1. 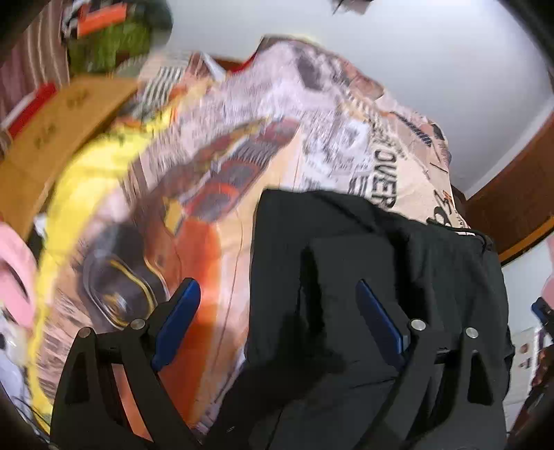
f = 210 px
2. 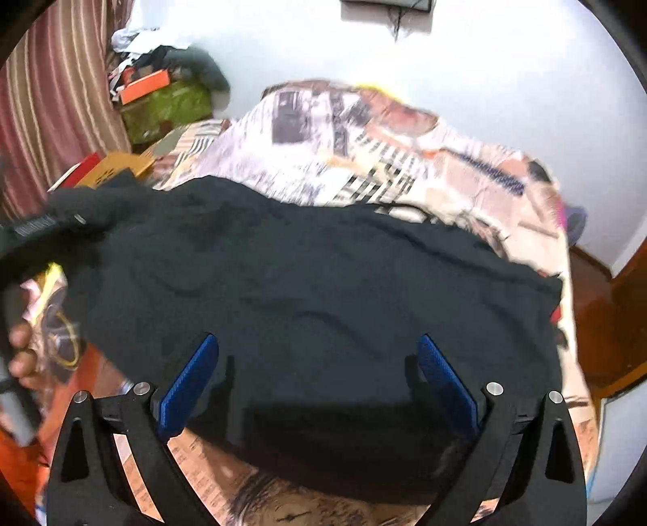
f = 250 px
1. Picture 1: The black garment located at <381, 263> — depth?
22.6 centimetres
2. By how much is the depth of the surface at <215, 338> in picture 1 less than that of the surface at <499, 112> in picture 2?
56.7 centimetres
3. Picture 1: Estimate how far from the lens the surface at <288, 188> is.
31.8 centimetres
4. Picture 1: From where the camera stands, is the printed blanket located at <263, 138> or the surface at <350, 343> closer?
the surface at <350, 343>
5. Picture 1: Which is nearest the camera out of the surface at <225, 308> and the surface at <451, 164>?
the surface at <225, 308>
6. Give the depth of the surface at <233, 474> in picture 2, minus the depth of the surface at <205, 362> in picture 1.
-6.2 centimetres
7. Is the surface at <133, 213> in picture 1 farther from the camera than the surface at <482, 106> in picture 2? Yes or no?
no
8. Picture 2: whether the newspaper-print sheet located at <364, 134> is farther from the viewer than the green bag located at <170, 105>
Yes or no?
no
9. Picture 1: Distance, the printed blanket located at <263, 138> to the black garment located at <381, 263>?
27.2 centimetres
